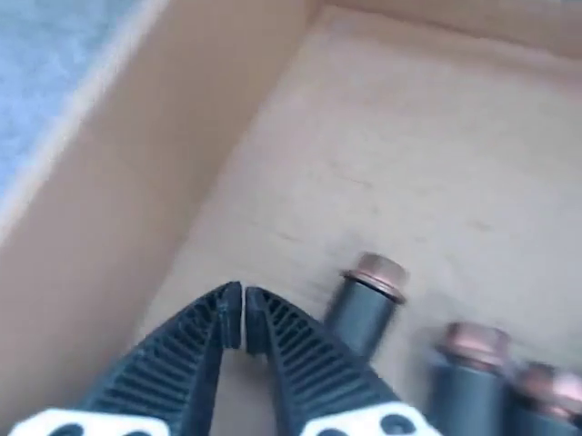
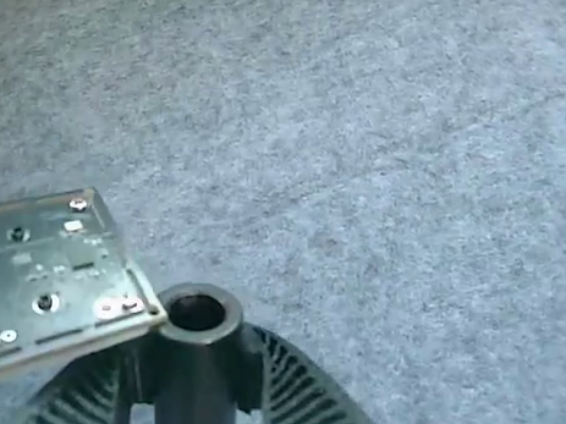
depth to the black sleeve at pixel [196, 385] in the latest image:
110 mm.
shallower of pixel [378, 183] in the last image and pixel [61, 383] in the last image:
Pixel [61, 383] in the last image.
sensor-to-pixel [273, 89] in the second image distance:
258 mm.
